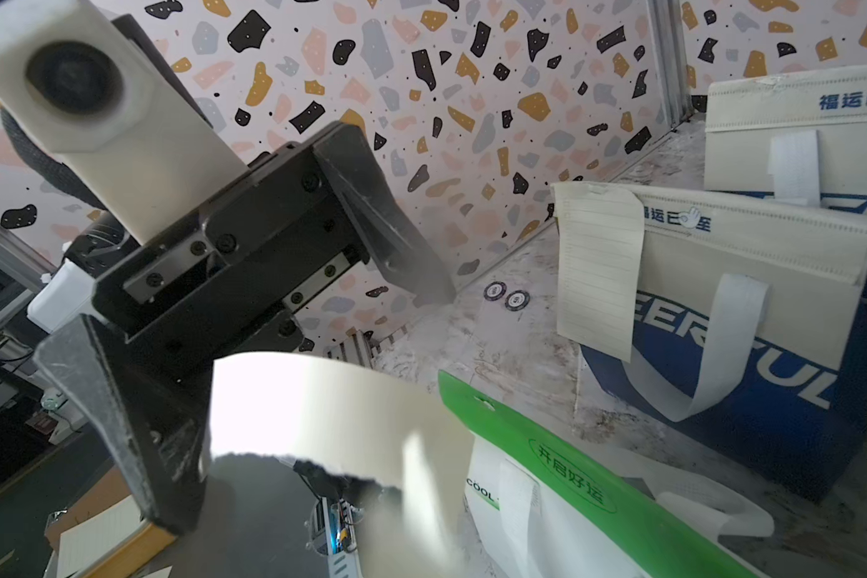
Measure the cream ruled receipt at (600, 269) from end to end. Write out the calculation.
Physical size: about 13.7 cm
Edge pixels: (598, 183), (602, 351)
Apparent size = sqrt((602 - 598)^2 + (351 - 183)^2) = 168 px
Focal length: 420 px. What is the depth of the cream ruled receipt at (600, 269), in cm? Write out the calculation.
Distance from the camera = focal length * physical size / apparent size = 420 * 13.7 / 168 = 34.2 cm
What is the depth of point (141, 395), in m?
0.130
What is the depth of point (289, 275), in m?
0.182
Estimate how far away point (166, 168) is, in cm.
14.6
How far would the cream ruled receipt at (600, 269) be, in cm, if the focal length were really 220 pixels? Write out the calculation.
Distance from the camera = focal length * physical size / apparent size = 220 * 13.7 / 168 = 17.9 cm
